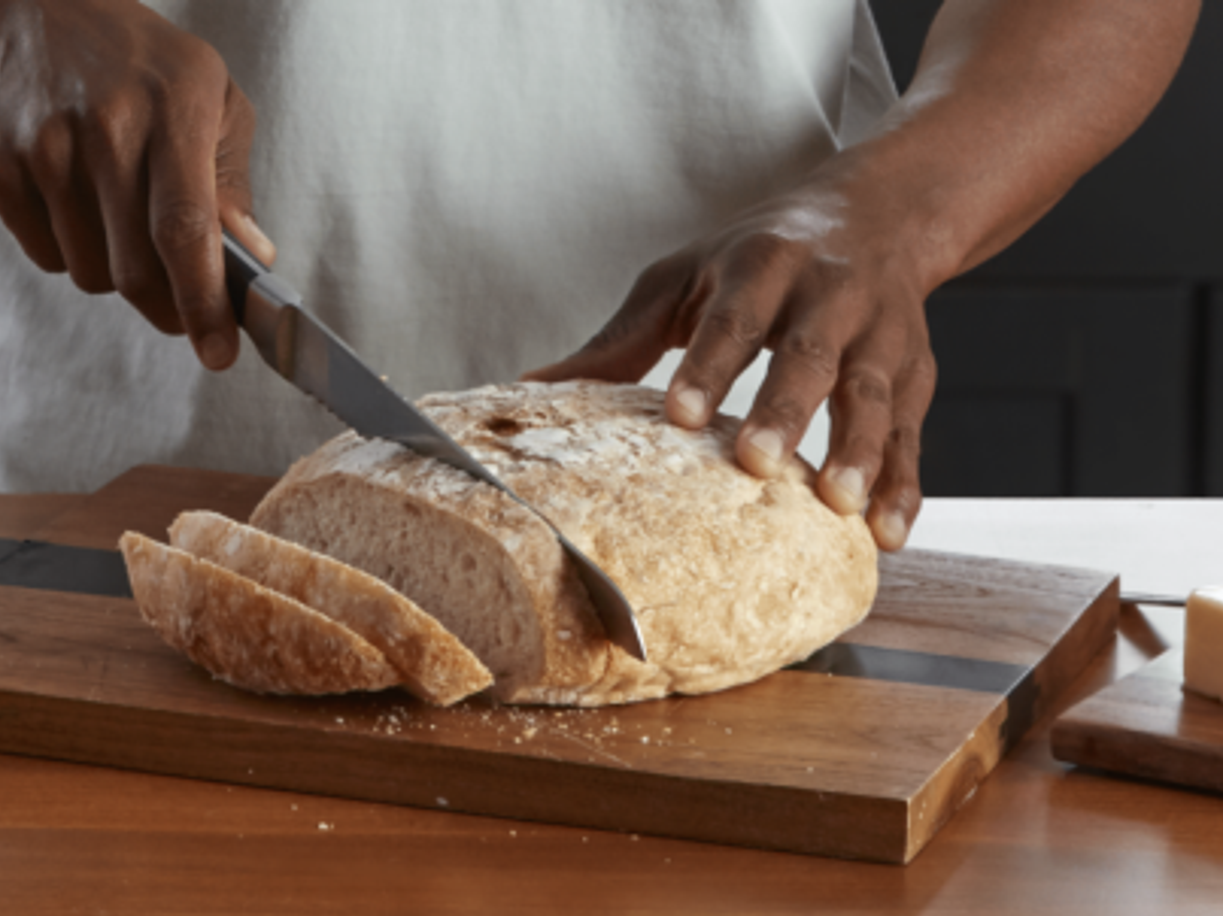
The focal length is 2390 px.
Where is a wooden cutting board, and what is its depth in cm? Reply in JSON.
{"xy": [487, 759], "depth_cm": 76.4}
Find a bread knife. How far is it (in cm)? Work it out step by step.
Location: (380, 407)
Opposite edges: (223, 241), (644, 647)
Size in the image = sqrt((644 - 223)^2 + (647 - 241)^2) = 585 px
Physical size ≈ 21.1 cm
Distance from the camera = focal length * physical size / size in the image = 2390 * 21.1 / 585 = 86.2 cm
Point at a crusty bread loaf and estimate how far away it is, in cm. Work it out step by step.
Location: (617, 511)
Opposite edges: (271, 492), (872, 589)
Size in the image = sqrt((872 - 271)^2 + (589 - 492)^2) = 609 px
Physical size ≈ 20.9 cm
Distance from the camera = focal length * physical size / size in the image = 2390 * 20.9 / 609 = 82.0 cm
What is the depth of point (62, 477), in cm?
115.5
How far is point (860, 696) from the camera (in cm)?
81.8
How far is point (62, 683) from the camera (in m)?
0.815
